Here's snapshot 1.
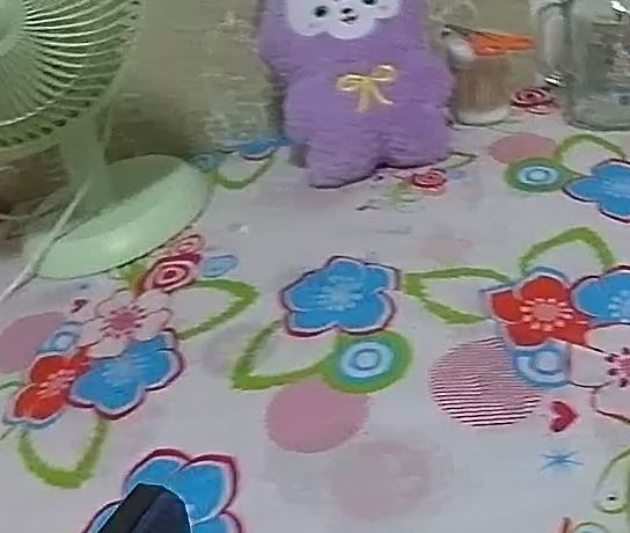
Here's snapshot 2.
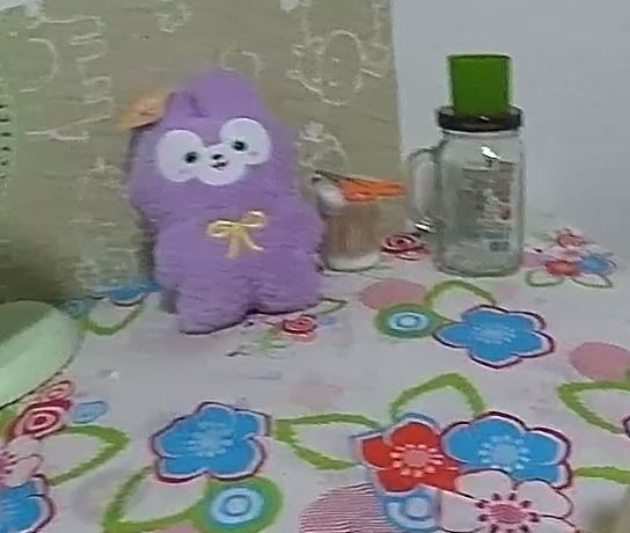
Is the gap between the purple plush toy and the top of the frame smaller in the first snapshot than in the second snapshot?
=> Yes
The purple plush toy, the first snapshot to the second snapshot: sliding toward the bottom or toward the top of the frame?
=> Toward the bottom
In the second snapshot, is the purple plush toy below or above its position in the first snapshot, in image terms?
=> Below
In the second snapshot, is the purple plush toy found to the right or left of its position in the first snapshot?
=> Left
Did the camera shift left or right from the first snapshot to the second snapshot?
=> Right
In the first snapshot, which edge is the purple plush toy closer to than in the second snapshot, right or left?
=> Right
